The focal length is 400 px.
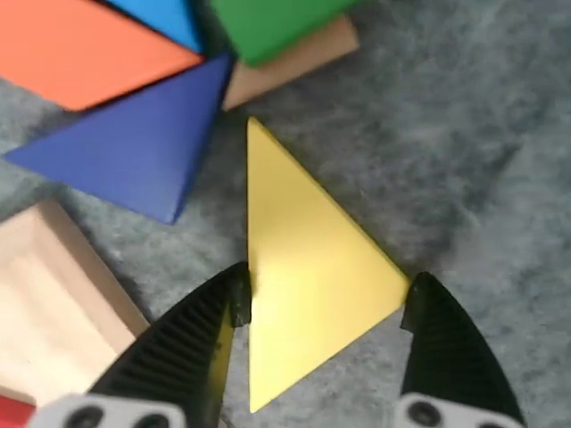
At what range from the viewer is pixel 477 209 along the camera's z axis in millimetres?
113

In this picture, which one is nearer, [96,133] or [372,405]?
[96,133]

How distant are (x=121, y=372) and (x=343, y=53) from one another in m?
0.08

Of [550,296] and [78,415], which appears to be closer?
[78,415]

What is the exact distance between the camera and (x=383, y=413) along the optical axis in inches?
5.74

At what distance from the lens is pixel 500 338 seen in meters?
0.13

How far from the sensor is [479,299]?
124 mm

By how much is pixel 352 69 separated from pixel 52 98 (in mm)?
74

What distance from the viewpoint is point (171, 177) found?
10.4 centimetres

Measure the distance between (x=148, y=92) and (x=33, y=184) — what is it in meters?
0.05

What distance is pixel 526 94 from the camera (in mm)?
100

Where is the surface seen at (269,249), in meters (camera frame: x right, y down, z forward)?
(-0.007, 0.010, 0.112)

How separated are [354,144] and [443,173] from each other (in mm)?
26

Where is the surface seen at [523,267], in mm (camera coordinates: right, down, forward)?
(67, 16, 119)

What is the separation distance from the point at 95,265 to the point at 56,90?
0.05 metres

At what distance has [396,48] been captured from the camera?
9.8 cm

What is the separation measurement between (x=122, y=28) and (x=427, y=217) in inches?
3.58

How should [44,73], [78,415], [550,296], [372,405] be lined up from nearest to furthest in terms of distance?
[78,415]
[44,73]
[550,296]
[372,405]

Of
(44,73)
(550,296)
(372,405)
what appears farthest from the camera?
(372,405)

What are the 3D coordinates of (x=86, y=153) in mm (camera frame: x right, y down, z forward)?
(-53, -16, 104)

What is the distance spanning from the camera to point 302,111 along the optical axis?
105mm

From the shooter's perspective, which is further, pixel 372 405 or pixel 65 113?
pixel 372 405

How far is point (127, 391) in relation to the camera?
7.6cm
